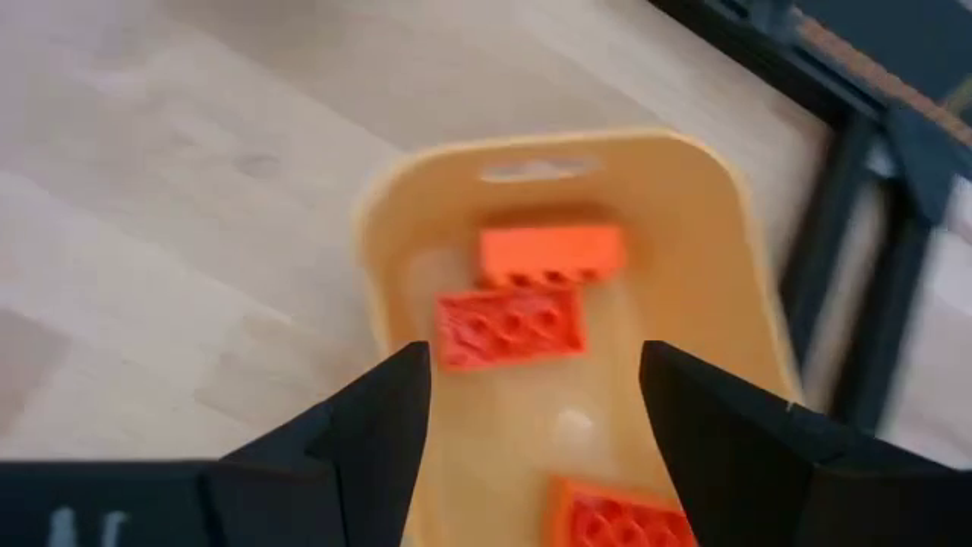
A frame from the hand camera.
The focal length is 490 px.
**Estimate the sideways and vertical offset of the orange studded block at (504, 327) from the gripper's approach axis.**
left 0.2 inches, down 1.4 inches

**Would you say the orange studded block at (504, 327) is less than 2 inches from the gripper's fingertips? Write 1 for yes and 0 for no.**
0

